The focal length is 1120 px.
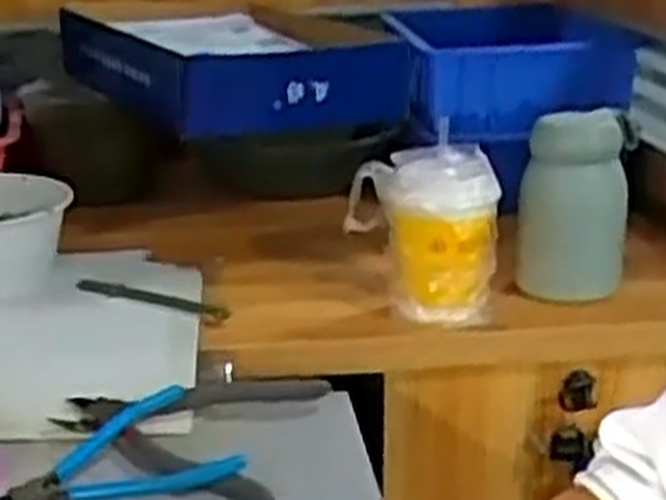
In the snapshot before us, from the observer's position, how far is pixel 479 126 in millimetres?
1113

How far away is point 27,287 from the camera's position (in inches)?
37.22

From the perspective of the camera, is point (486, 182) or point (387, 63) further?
point (387, 63)

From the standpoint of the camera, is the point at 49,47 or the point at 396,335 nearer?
the point at 396,335

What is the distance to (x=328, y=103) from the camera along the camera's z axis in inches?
42.06

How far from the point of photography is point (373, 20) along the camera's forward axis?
1.351 meters

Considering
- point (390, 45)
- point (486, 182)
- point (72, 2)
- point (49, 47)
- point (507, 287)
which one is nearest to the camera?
point (486, 182)

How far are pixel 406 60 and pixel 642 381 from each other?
1.226ft

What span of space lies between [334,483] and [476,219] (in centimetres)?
22.0

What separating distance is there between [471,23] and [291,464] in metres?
0.731

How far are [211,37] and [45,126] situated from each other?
9.25 inches

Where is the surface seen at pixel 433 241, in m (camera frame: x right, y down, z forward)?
(0.073, -0.006, 0.846)

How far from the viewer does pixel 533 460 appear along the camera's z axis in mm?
918

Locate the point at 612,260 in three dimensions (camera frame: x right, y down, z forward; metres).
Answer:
(0.217, 0.008, 0.913)

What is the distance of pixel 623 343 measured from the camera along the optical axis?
886 mm

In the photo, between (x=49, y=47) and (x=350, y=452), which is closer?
(x=350, y=452)

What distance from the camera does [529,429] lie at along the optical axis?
0.905 metres

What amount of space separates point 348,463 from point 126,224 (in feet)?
1.445

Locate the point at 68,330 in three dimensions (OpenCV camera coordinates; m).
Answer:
(-0.208, 0.063, 0.868)

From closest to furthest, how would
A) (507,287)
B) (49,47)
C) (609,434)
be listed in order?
(609,434) → (507,287) → (49,47)

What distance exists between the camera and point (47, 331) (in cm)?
86.5

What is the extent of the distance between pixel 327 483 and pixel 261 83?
0.372 metres

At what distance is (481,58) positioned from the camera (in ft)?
3.691
